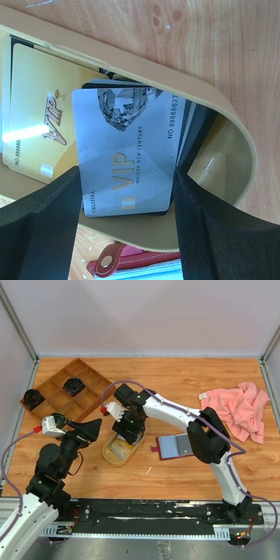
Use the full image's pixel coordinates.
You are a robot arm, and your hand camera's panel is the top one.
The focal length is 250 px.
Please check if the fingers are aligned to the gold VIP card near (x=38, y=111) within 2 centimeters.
no

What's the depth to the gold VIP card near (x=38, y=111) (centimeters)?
14 centimeters

